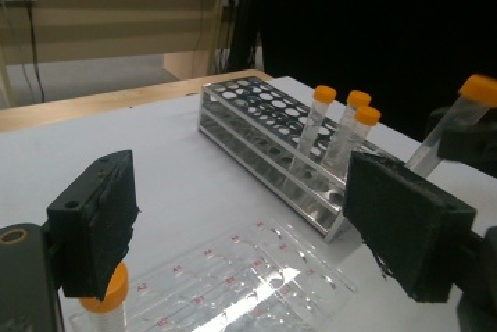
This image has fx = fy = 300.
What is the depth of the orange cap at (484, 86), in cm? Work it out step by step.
Real size: about 1.4 cm
Edge pixels: (479, 101), (488, 78)
Apparent size = sqrt((488 - 479)^2 + (101 - 78)^2) = 25 px
Distance from the camera = focal length * real size / apparent size = 300 * 1.4 / 25 = 16.8 cm
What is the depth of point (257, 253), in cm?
20.6
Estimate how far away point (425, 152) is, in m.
0.20
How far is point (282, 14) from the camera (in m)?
1.43
